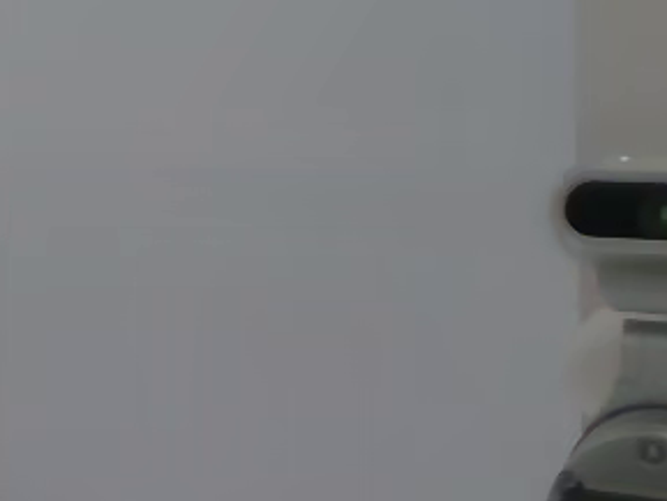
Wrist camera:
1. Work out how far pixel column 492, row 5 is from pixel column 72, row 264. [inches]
12.2
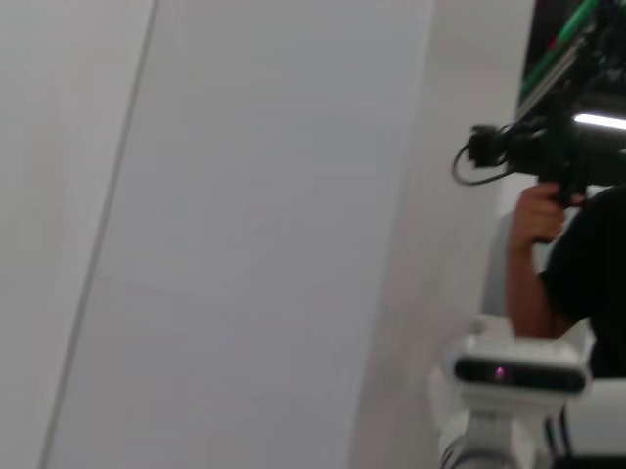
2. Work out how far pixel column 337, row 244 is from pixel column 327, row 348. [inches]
5.3
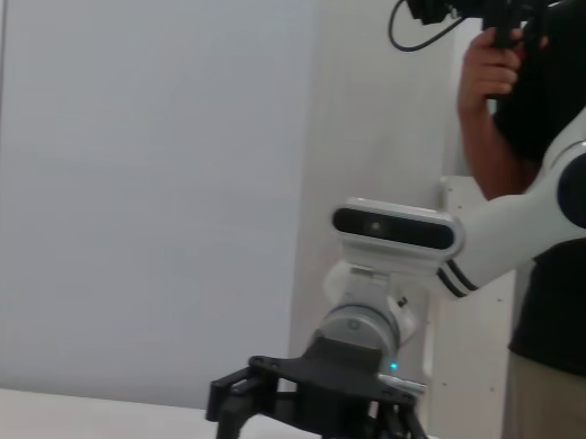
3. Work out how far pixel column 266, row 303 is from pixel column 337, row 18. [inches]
32.9
